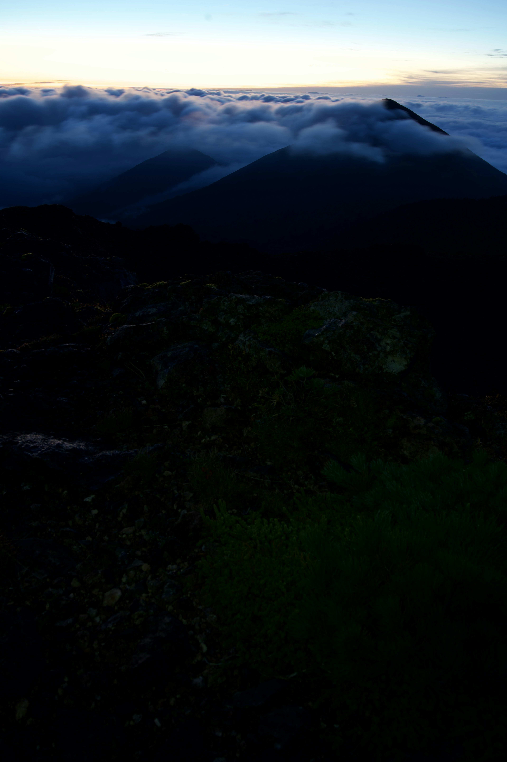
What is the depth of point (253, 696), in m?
2.646
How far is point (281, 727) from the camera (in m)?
2.461
